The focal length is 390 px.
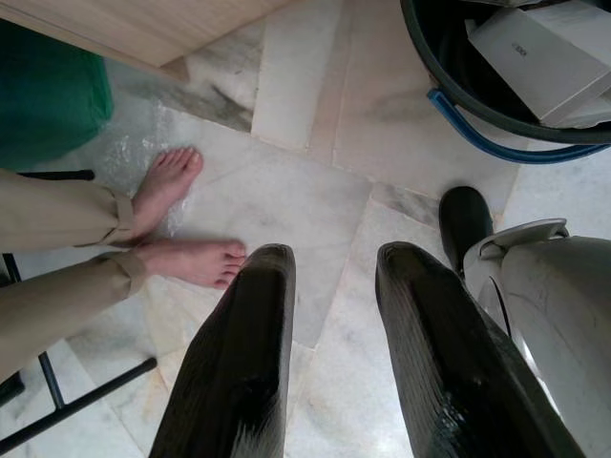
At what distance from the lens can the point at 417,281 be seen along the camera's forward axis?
73 millimetres

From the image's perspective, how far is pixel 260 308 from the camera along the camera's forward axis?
0.067m

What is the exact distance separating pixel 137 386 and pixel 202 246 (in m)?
0.390

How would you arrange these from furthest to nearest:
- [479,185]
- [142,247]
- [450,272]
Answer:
[142,247] → [479,185] → [450,272]

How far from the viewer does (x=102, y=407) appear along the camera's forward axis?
894 mm

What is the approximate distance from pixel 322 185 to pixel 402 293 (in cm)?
59.0

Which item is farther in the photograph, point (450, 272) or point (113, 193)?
point (113, 193)

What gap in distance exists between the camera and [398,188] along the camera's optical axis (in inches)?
24.47

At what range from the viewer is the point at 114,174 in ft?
2.582

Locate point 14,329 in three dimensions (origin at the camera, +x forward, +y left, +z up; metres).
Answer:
(0.473, 0.359, -0.126)

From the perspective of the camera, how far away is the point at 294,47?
25.45 inches

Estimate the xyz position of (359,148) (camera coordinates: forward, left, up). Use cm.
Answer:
(63.4, -8.6, 13.0)

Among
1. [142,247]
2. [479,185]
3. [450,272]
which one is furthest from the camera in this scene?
[142,247]

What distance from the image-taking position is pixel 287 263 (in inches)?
3.38

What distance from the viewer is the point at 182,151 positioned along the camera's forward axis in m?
0.726

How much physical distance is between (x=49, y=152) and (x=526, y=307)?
878 mm

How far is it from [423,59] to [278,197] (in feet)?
1.310

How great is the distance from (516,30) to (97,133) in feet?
2.455

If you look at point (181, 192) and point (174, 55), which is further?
point (181, 192)

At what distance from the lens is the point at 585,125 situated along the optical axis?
30.9cm

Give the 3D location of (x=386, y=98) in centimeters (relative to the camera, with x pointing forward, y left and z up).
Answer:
(61.3, -12.6, 20.5)

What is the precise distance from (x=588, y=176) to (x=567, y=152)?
0.717 feet
